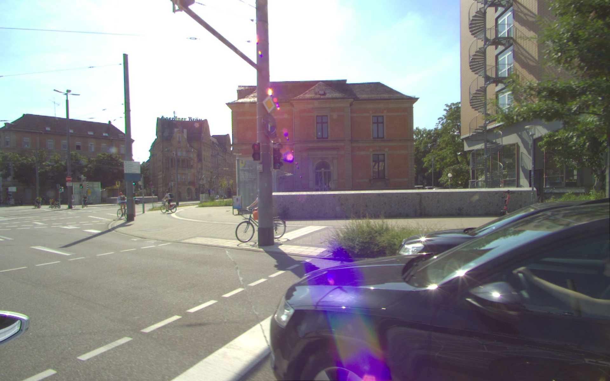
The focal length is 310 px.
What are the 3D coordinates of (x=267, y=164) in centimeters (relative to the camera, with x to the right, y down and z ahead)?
(-119, -97, 987)

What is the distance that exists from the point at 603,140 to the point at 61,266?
11966mm

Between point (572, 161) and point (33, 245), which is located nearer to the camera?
point (33, 245)

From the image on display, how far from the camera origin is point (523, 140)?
28520mm

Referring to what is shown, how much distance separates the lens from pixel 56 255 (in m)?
8.79

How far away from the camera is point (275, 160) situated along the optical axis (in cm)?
980

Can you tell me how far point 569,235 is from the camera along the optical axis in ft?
5.14

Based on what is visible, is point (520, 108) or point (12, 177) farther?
point (12, 177)

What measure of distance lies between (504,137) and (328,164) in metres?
17.8

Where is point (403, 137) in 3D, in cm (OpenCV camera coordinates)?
(1067, -622, 3405)

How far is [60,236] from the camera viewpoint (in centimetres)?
1296

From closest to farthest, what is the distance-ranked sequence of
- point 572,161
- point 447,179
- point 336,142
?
point 572,161
point 336,142
point 447,179

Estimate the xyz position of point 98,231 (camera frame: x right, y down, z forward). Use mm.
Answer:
(-9937, 1625, 14962)

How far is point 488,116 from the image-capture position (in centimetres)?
741

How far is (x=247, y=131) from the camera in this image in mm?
34503

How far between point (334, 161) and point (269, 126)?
2400 centimetres

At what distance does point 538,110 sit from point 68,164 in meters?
84.1

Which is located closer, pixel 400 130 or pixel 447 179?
pixel 400 130

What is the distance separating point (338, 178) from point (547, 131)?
18422 mm

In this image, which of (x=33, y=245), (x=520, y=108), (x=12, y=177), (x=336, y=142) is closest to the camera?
(x=520, y=108)

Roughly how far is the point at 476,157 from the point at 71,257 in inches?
1544

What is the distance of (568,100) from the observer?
5.64m

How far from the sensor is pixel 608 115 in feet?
17.5
